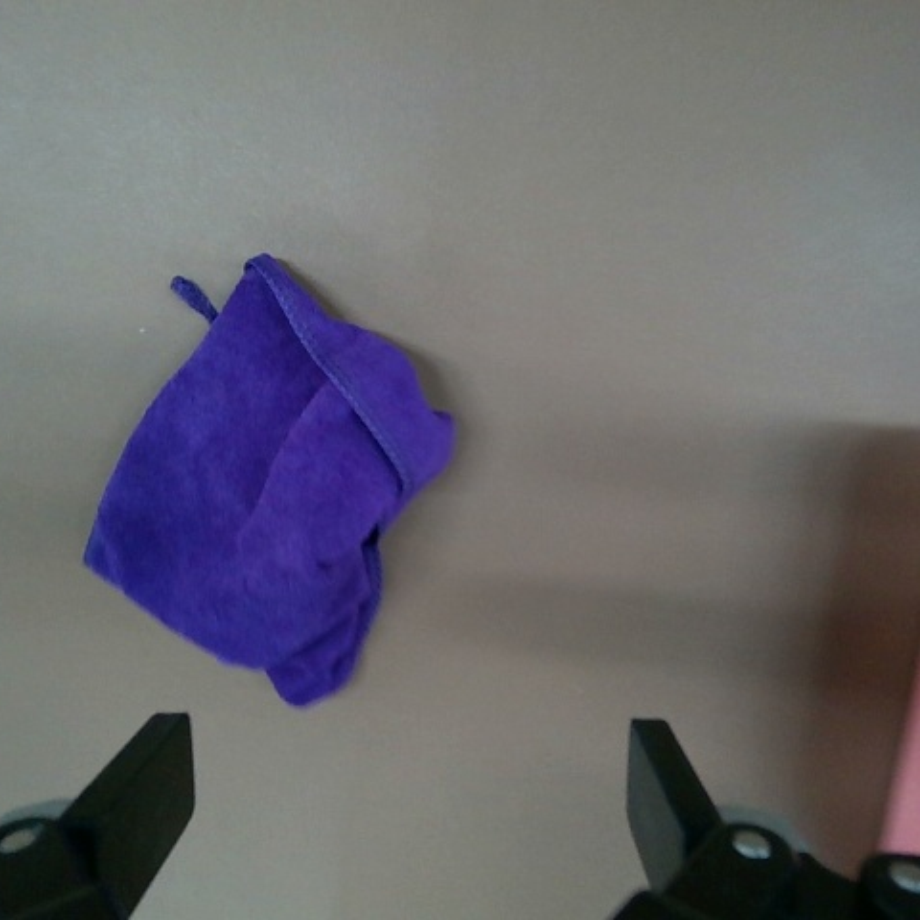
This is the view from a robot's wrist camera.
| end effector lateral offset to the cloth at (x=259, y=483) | 8 centimeters left |
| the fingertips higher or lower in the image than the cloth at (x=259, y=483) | lower |
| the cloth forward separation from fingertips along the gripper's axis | 17 centimeters |
